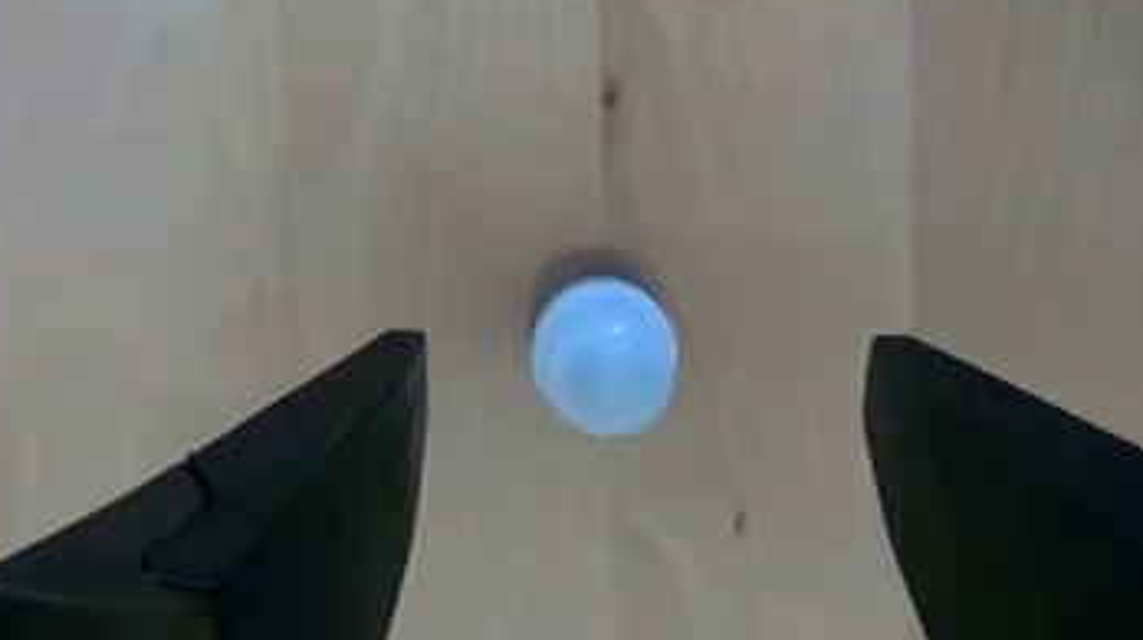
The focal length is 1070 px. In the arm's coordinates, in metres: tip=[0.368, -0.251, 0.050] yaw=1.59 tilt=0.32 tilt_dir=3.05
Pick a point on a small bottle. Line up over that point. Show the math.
Small bottle: at (605, 349)
Going straight down, the gripper lands at: (628, 354)
Offset right in the image ~ -0.003 m
Offset up in the image ~ 0.001 m
Image right, in the arm's axes = (cos(yaw), sin(yaw)) = (cos(1.59), sin(1.59)) = (-0.019, 1.000)
Image up, in the arm's axes = (-sin(yaw), cos(yaw)) = (-1.000, -0.019)
Move = offset right * image right + offset up * image up = -0.003 * (-0.019, 1.000) + 0.001 * (-1.000, -0.019) = (-0.001, -0.003) m
Goal = tip + move = (0.368, -0.251) + (-0.001, -0.003) = (0.367, -0.254) m
Length of the move = sqrt((-0.001)**2 + (-0.003)**2) = 0.003 m
Lined up before the move (within 0.02 m)? 0.003 < 0.02, so yes
